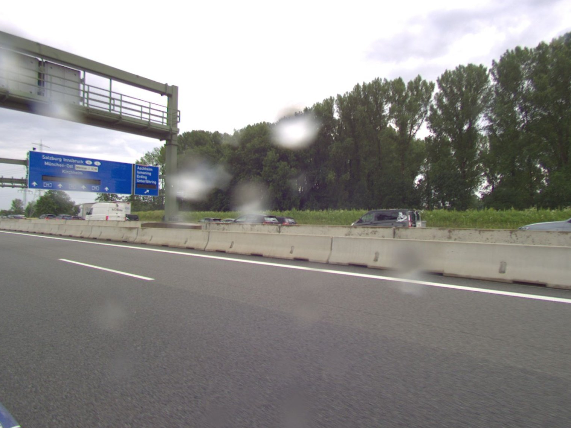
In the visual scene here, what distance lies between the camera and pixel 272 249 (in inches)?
499

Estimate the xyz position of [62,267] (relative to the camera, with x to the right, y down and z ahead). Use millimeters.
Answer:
(-6392, 1498, 10696)

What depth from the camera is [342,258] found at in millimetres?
10786

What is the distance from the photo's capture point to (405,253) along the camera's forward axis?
31.6ft

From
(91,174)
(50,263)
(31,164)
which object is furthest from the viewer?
(91,174)

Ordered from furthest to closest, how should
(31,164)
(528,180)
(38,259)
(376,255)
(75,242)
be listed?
(528,180) → (31,164) → (75,242) → (38,259) → (376,255)

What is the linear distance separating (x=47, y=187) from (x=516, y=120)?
84990mm

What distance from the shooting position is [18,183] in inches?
2238

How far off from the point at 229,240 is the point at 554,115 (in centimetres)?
8020

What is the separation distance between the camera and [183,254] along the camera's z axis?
14225 mm

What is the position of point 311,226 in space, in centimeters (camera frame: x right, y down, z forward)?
(117, 56, 1724)

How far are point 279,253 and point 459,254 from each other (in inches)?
219

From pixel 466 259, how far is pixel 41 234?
31.1 metres

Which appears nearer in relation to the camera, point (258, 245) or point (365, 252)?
point (365, 252)

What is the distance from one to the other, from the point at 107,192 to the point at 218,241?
58329mm

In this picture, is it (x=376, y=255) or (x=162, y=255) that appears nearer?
(x=376, y=255)

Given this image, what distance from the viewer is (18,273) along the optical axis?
31.7ft

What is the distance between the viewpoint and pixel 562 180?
70758mm

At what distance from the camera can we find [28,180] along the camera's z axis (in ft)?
185

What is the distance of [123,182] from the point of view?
222ft

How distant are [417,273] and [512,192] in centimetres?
8201

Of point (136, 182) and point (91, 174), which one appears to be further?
point (136, 182)

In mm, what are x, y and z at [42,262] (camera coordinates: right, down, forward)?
(-7668, 1504, 11762)
